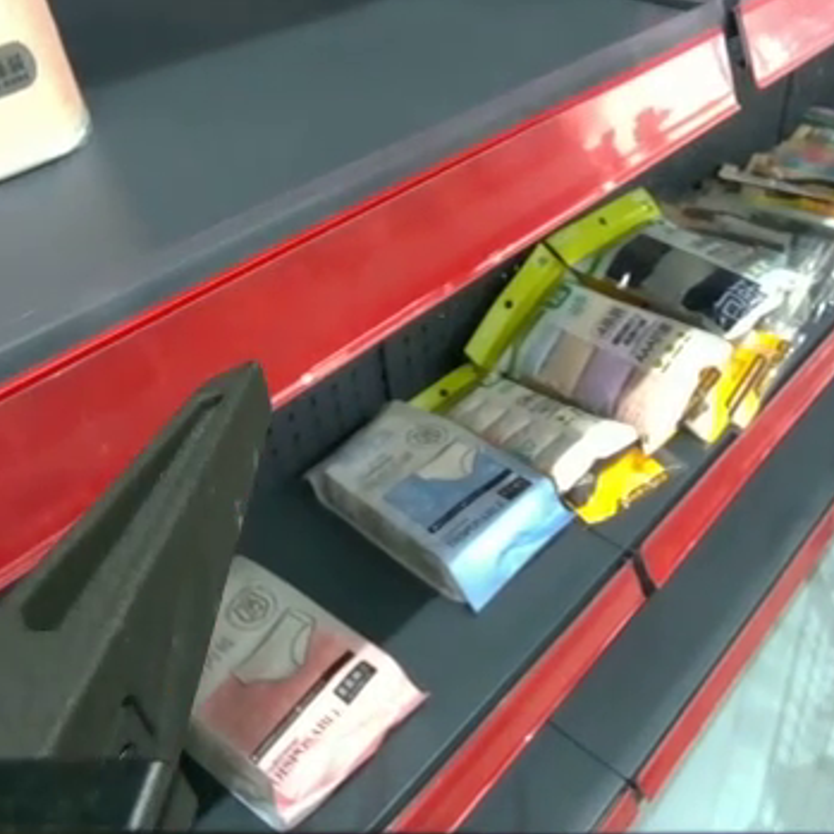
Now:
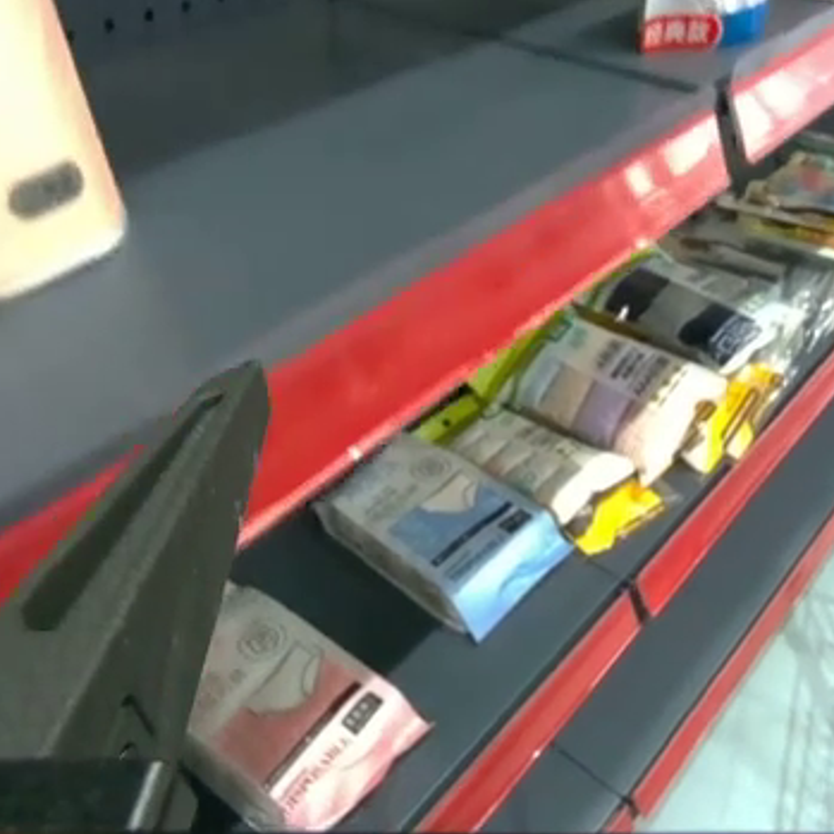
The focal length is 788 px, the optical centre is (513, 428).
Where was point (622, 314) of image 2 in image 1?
[624, 281]
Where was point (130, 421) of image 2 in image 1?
[78, 307]
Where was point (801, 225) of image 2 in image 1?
[806, 196]
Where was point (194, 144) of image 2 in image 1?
[168, 59]
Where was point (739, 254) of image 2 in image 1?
[744, 224]
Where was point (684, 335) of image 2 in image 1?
[688, 301]
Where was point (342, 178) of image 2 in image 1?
[324, 85]
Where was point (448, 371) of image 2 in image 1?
[436, 281]
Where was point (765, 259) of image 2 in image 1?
[770, 229]
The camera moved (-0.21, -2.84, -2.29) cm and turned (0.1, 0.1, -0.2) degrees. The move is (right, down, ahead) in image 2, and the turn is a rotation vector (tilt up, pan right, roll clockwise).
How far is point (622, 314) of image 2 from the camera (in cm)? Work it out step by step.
Match in image 1: (624, 281)
Lens distortion: small
Without the rotation = (624, 281) rotated by (-0.1, -0.1, 0.2) degrees = (623, 283)
Shift in y = 283 - 314 = -31 px
Pixels from centre = 283 - 428 = -145 px
Depth = (focal length * move down - pixels from centre * move ahead) / shift = (788 * (-2.84) - (-145) * (-2.29)) / (-31) = (-2237.92 - 332.05) / (-31) = -2569.97 / (-31) = 82.9 cm
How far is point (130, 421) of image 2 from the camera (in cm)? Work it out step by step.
Match in image 1: (78, 307)
Lens distortion: small
Without the rotation = (78, 307) rotated by (-0.1, -0.1, 0.2) degrees = (77, 307)
Shift in y = 307 - 421 = -114 px
Pixels from centre = 307 - 428 = -121 px
Depth = (focal length * move down - pixels from centre * move ahead) / shift = (788 * (-2.84) - (-121) * (-2.29)) / (-114) = (-2237.92 - 277.09) / (-114) = -2515.01 / (-114) = 22.1 cm
